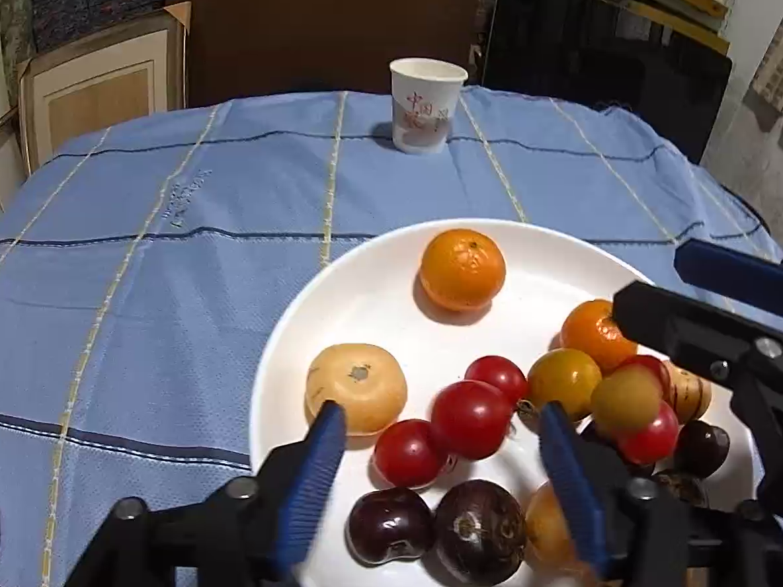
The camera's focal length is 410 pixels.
**Question:** Would the camera flash's light be weaker by the time it reached the lone orange at x=462, y=269 than at the paper cup?
**Answer:** no

**Question:** By the rule that equal-sized things look smaller with distance, which of two equal-sized objects at these positions would seem smallest, the paper cup or the pale yellow fruit at x=358, y=386?
**Answer:** the paper cup

